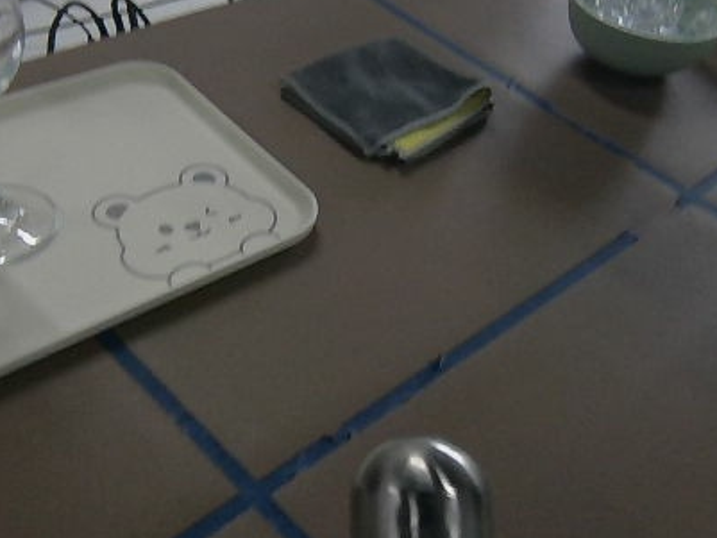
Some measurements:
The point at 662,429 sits 438 millimetres from the camera.
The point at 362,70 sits 609 millimetres from the camera.
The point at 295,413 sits 418 millimetres from the camera.
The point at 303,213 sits 510 millimetres from the camera.
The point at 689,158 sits 603 millimetres from the camera.
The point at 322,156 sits 556 millimetres from the camera.
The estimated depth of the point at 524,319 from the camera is 479 millimetres.
